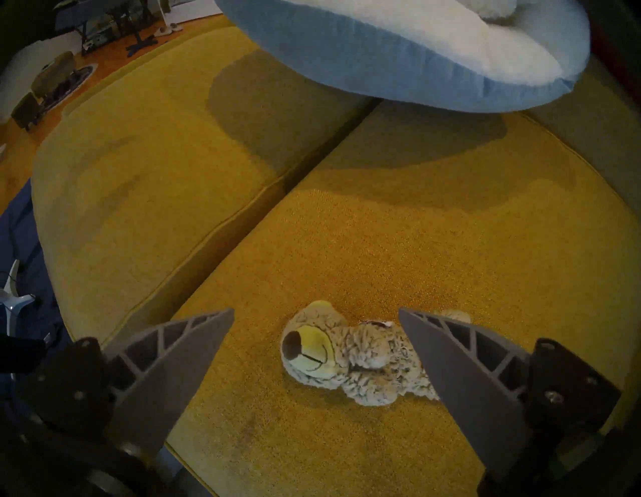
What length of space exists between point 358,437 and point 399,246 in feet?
0.56

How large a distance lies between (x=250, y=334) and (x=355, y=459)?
134 mm

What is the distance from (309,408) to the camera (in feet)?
0.61

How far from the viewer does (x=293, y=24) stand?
0.20m

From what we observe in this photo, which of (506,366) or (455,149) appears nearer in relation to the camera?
(506,366)

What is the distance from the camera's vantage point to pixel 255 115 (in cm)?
33.6

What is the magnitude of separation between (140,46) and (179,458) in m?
3.52

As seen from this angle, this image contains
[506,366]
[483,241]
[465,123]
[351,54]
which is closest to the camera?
[506,366]

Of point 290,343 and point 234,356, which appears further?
point 234,356

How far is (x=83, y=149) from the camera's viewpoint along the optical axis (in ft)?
1.06

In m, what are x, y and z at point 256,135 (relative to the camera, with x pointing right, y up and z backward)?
(-0.083, 0.153, -0.325)

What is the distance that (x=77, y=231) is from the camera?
26.1 centimetres

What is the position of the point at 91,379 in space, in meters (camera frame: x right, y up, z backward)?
(-0.052, -0.031, -0.044)

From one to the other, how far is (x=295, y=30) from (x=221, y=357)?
12.31 inches

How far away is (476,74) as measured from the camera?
0.18 m

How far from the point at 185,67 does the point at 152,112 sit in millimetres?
152

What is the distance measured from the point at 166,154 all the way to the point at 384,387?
361mm

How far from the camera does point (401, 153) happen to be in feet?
0.96

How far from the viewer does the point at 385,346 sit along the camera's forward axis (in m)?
0.15

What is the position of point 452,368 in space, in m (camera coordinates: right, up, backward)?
(0.045, -0.040, -0.074)

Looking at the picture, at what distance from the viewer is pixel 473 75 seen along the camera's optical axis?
0.586 feet

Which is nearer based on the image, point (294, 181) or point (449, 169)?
point (449, 169)

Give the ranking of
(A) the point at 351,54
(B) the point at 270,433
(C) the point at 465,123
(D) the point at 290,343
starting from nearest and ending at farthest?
(D) the point at 290,343, (B) the point at 270,433, (A) the point at 351,54, (C) the point at 465,123
